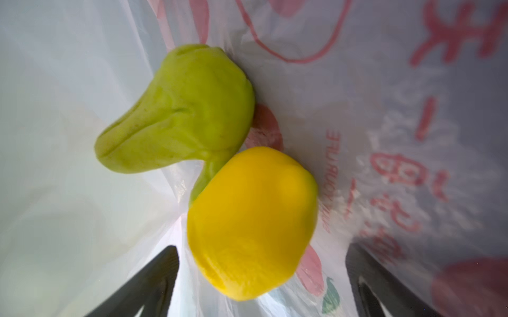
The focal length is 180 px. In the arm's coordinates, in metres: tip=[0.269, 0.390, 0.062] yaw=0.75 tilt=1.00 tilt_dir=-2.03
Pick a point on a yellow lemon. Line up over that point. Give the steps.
Yellow lemon: at (253, 222)
Going straight down, the gripper lands at: (309, 213)
Error right in the image ≈ -0.004 m
Error up in the image ≈ 0.027 m (as if seen from straight overhead; perspective puts the point's pixel below the landing spot)
Image right, in the arm's axes = (cos(yaw), sin(yaw)) = (cos(0.75), sin(0.75)) = (0.732, 0.682)
Image up, in the arm's axes = (-sin(yaw), cos(yaw)) = (-0.682, 0.732)
Move = error right · image right + error up · image up = -0.004 · (0.732, 0.682) + 0.027 · (-0.682, 0.732) = (-0.021, 0.017) m
New position = tip + move = (0.269, 0.390) + (-0.021, 0.017) = (0.248, 0.407) m
Length of the move = √((-0.021)² + 0.017²) = 0.027 m
Lined up already (within 0.02 m)? 0.027 ≥ 0.02, so no
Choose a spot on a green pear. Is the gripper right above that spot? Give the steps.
Green pear: at (181, 110)
Going straight down, the gripper lands at: (309, 213)
Error right in the image ≈ -0.059 m
Error up in the image ≈ 0.055 m
Image right, in the arm's axes = (cos(yaw), sin(yaw)) = (cos(0.75), sin(0.75)) = (0.732, 0.682)
Image up, in the arm's axes = (-sin(yaw), cos(yaw)) = (-0.682, 0.732)
Move = error right · image right + error up · image up = -0.059 · (0.732, 0.682) + 0.055 · (-0.682, 0.732) = (-0.081, 0.000) m
New position = tip + move = (0.269, 0.390) + (-0.081, 0.000) = (0.188, 0.390) m
Length of the move = √((-0.081)² + 0.000²) = 0.081 m
Lined up (within 0.02 m)? 0.081 ≥ 0.02, so no
